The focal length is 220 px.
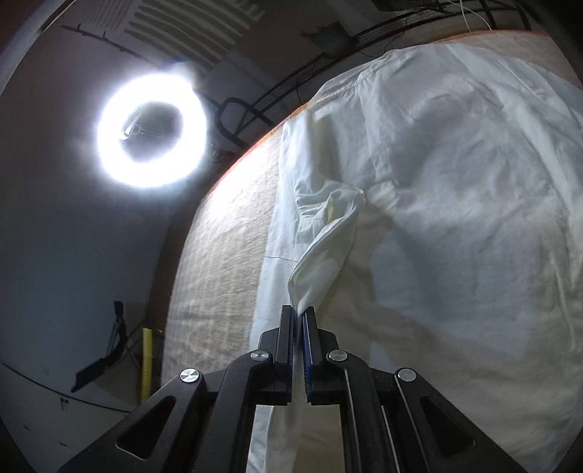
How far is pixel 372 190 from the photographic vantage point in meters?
0.148

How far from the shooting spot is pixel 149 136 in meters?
0.371

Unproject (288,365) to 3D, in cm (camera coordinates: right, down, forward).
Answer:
(-0.2, 4.1, 7.6)

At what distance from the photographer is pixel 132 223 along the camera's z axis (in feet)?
6.224

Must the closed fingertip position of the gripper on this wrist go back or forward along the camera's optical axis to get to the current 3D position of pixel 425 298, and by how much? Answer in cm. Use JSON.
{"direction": "back", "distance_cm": 3.1}

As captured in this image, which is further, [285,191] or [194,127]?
[194,127]

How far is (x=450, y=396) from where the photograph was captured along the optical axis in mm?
68

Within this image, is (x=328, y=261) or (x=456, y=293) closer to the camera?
(x=456, y=293)

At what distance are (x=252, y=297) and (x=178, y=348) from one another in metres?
0.257

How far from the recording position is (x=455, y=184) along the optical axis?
101 mm

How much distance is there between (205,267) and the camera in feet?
1.150

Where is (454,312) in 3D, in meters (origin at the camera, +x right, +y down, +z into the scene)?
(0.076, 0.028, 0.083)

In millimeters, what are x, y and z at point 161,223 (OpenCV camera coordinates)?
(-1442, -330, 2151)

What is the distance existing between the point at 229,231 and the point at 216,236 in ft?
0.176

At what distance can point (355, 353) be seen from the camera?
0.384 ft

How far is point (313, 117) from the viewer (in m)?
0.239

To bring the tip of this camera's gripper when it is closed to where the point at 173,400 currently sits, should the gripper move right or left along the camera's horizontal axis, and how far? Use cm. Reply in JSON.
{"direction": "left", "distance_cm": 3.8}

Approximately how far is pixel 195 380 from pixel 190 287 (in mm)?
360

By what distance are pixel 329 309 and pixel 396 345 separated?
0.168 ft

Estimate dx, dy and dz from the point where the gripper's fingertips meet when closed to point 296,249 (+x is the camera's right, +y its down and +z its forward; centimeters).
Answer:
(0.1, -3.9, 4.8)

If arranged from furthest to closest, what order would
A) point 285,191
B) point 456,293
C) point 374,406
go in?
point 285,191 > point 456,293 > point 374,406

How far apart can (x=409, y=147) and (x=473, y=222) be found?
7.5 cm

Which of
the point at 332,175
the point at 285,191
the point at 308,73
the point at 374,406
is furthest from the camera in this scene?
the point at 308,73

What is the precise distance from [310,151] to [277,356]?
0.184m

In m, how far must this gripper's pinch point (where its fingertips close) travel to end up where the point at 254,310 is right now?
0.084

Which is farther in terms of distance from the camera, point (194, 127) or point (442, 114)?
point (194, 127)

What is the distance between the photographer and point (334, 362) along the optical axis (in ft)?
0.237
